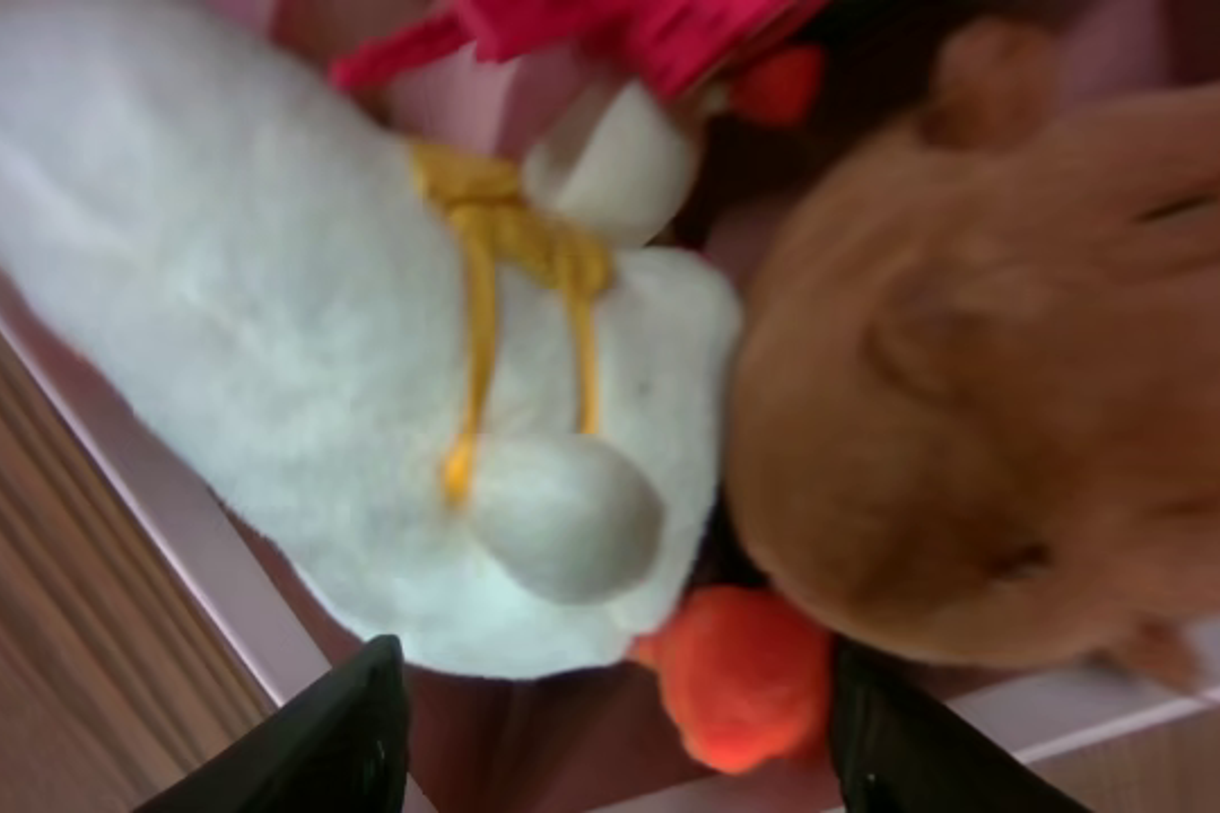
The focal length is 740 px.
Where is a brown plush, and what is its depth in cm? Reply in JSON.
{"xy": [1047, 385], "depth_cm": 8.2}
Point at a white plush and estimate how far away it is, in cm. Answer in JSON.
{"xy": [279, 362], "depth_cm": 7.8}
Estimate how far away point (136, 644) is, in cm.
21.7
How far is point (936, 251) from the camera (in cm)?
9.4
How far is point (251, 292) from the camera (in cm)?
7.5
